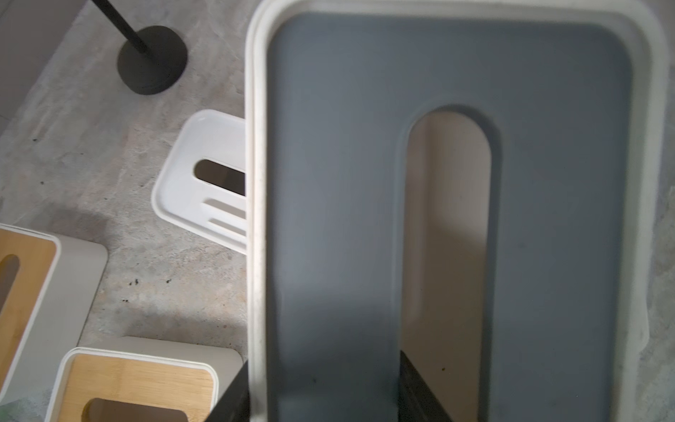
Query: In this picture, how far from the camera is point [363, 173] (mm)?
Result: I'd estimate 75 millimetres.
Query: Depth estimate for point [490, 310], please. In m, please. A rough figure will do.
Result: Point [490, 310] sits about 0.08 metres away.
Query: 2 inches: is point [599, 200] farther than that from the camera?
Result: Yes
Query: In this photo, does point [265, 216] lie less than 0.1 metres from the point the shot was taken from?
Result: Yes
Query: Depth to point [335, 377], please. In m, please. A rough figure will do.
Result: Maybe 0.08 metres.
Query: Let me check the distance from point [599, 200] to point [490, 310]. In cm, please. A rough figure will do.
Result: I'd say 5 centimetres.
